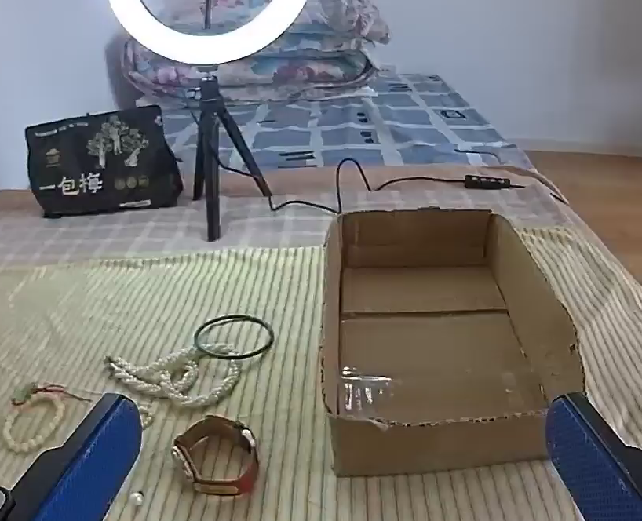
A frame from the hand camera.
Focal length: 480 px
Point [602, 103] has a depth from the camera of 170 cm.
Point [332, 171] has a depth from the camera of 75 cm.
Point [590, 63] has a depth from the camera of 162 cm.
